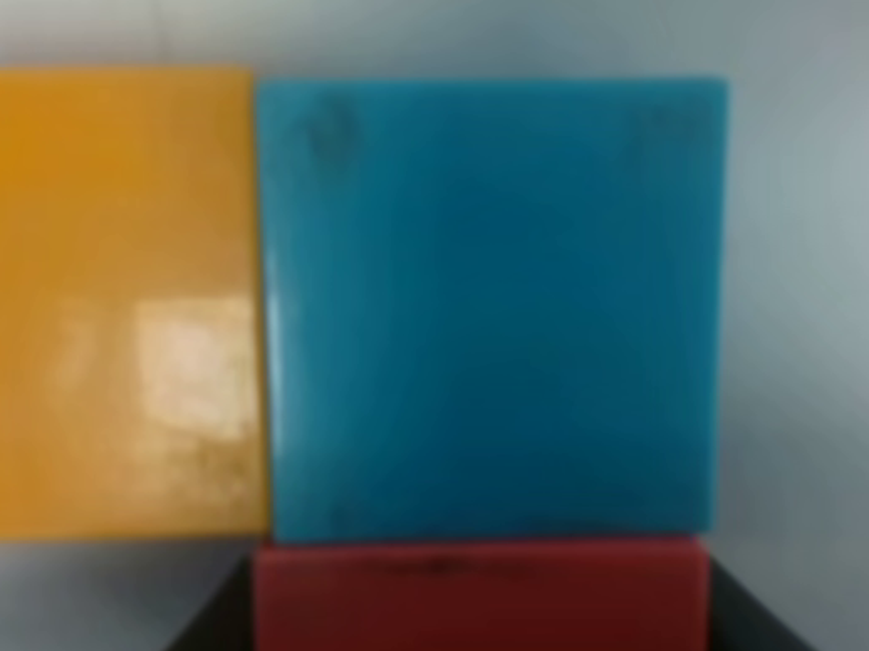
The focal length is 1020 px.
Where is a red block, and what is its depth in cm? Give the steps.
Location: (552, 643)
Opposite edges: (257, 641), (705, 641)
Size in pixels = 705 − 257 = 448 px
Physical size ≈ 4.1 cm
Depth = focal length × physical size / size in pixels = 1020 × 4.1 / 448 = 9.3 cm
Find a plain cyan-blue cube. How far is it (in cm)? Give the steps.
Location: (494, 250)
Opposite edges: (491, 83), (491, 537)
Size in pixels = 537 − 83 = 454 px
Physical size ≈ 4.0 cm
Depth = focal length × physical size / size in pixels = 1020 × 4.0 / 454 = 9.0 cm
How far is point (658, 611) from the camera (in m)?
0.093
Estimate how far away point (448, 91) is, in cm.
8.7
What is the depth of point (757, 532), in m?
0.132
